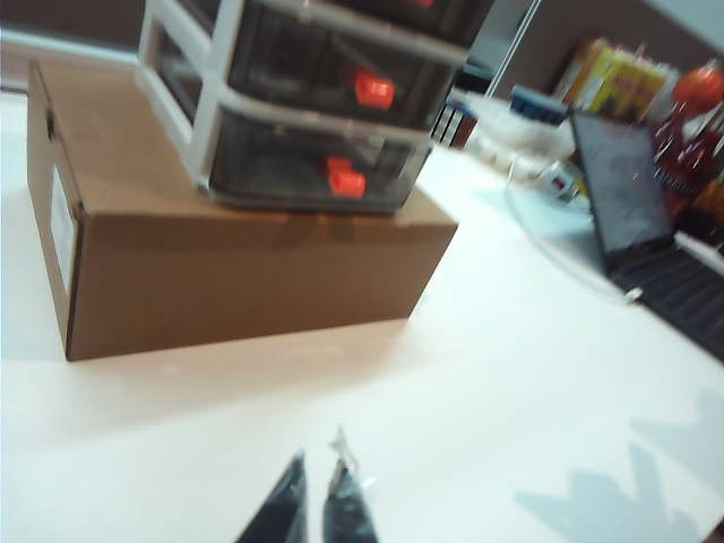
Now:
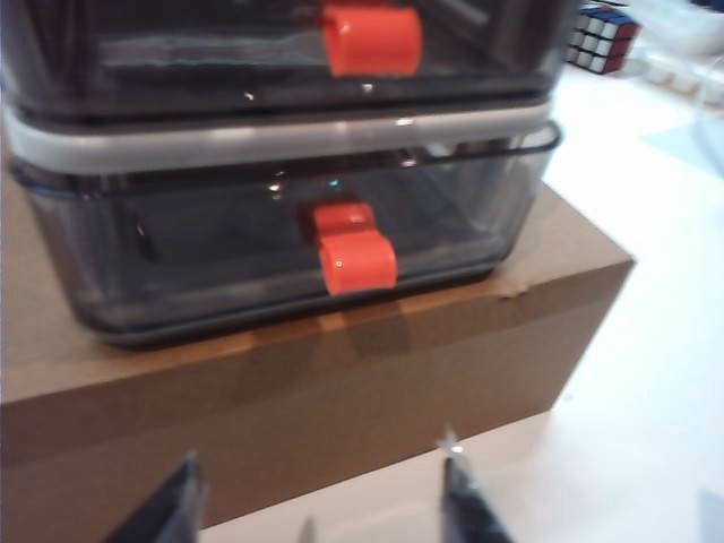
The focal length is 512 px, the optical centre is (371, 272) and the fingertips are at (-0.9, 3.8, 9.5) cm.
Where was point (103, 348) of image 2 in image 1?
[216, 205]
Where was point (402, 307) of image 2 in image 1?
[353, 219]
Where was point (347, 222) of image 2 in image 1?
[342, 165]
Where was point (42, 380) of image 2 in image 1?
[194, 210]
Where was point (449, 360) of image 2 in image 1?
[367, 259]
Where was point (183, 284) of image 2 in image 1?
[262, 181]
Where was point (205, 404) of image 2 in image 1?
[259, 245]
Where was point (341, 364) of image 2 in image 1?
[322, 241]
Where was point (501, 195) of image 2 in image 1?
[402, 174]
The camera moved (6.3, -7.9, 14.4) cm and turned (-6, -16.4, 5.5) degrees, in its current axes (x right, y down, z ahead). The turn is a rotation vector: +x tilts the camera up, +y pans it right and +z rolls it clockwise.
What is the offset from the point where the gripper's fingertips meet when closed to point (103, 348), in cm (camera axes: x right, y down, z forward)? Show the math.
Same point in image 1: (216, 205)
Lens distortion: small
With the camera's turn undone = (216, 205) rotated by (6, 16.4, -5.5) degrees = (358, 162)
Parallax in x = 358 − 103 = 255 px
Pixels from centre = 358 − 371 = -13 px
Depth = (focal length × move right − pixels from centre × move ahead) / parallax = (512 × 6.3 − (-13) × 14.4) / 255 = (3225.6 − (-187.2)) / 255 = 3412.8 / 255 = 13.4 cm
Right of the camera = (x − centre x) × depth / focal length = (103 − 371) × 13.4 / 512 = -7.0 cm
Down from the camera = (y − centre y) × depth / focal length = (348 − 272) × 13.4 / 512 = 2.0 cm
Offset = (right, down, depth) − fingertips = (-7.0, 2.0, 13.4) − (-0.9, 3.8, 9.5) = (-6.1, -1.8, 3.9) cm
Between the fingers? no
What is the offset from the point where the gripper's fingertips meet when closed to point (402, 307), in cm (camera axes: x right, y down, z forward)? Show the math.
Same point in image 1: (353, 219)
Lens distortion: small
With the camera's turn undone = (353, 219) rotated by (6, 16.4, -5.5) degrees = (495, 156)
Parallax in y = 156 − 307 = -151 px
Pixels from centre = 156 − 272 = -116 px
Depth = (focal length × move down − pixels from centre × move ahead) / parallax = (512 × (-7.9) − (-116) × 14.4) / (-151) = (-4044.8 − (-1670.4)) / (-151) = -2374.4 / (-151) = 15.7 cm
Right of the camera = (x − centre x) × depth / focal length = (402 − 371) × 15.7 / 512 = 1.0 cm
Down from the camera = (y − centre y) × depth / focal length = (307 − 272) × 15.7 / 512 = 1.1 cm
Offset = (right, down, depth) − fingertips = (1.0, 1.1, 15.7) − (-0.9, 3.8, 9.5) = (1.9, -2.7, 6.2) cm
Between the fingers? no
